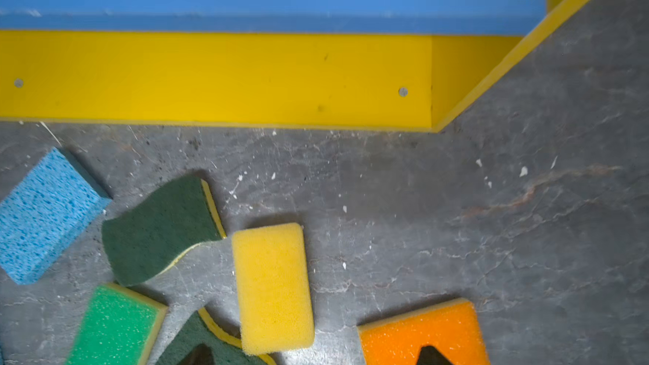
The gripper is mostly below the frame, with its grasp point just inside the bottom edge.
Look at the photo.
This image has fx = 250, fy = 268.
Prompt: How far should the hand move laterally to line up with the orange-topped sponge at pixel (443, 325)? Reply in plain English.
Response: 4.7 inches to the right to line up with the orange-topped sponge at pixel (443, 325).

Prompt: how much to nudge the hand left or right for the floor wavy sponge at pixel (173, 221)
Answer in a sentence.
Response: It's 5.8 inches to the left.

Prompt: How far into the scene is the thick yellow sponge at pixel (269, 249), counting from the camera? Tell me briefly.
Response: Depth: 9.6 inches.

Prompt: How much left-right adjustment before the fingers are lined up with the thick yellow sponge at pixel (269, 249)? Tell me briefly.
Response: Just about 2.0 inches to the left.

Prompt: How much approach distance remains between the fingertips and the orange-topped sponge at pixel (443, 325)? Tell me briefly.
Response: Still 4.3 inches.

